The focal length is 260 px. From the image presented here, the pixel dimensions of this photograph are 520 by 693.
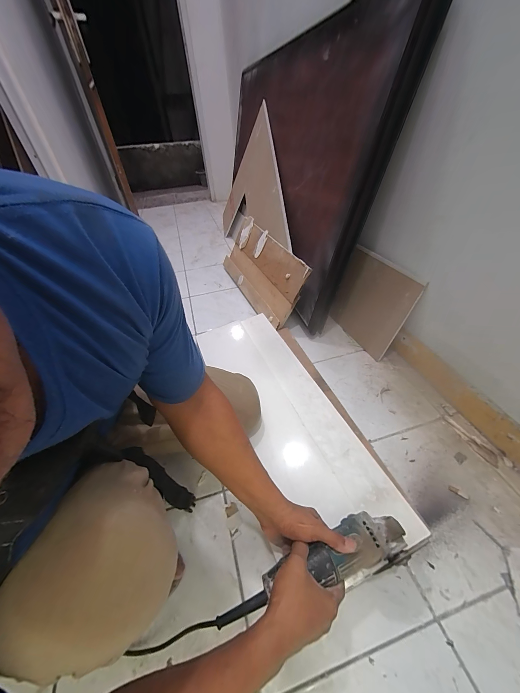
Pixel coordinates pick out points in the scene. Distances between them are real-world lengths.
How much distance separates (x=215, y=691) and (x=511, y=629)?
47.2 centimetres

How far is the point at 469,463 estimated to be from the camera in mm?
589

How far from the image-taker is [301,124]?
3.021 ft

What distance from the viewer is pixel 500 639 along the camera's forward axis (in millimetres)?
396

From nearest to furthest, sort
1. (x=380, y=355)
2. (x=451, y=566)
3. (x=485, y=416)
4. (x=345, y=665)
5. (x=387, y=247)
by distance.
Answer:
1. (x=345, y=665)
2. (x=451, y=566)
3. (x=485, y=416)
4. (x=380, y=355)
5. (x=387, y=247)

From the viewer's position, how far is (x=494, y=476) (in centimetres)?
56.2

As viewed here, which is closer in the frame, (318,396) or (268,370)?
(318,396)

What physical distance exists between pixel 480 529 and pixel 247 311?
0.906m

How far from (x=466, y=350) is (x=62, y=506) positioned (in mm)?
843

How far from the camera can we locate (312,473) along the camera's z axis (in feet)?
1.822

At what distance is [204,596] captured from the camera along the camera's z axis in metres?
0.459

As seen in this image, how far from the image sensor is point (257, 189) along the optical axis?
1305 millimetres

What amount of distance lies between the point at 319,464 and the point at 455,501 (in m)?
0.283

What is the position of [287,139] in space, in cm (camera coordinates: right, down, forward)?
(11.0, -81.5, 101.9)

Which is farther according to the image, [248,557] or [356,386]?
[356,386]

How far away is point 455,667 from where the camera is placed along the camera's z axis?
1.249ft

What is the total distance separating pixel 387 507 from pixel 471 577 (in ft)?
0.533

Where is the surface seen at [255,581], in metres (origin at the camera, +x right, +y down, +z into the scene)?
(-0.008, 0.423, 0.465)

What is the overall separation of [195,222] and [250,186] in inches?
30.22

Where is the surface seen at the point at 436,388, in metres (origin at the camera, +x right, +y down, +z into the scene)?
(0.500, 0.119, 0.731)

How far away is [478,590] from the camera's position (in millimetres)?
439

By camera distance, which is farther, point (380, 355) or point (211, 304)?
point (211, 304)

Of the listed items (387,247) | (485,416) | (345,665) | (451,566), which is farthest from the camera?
(387,247)
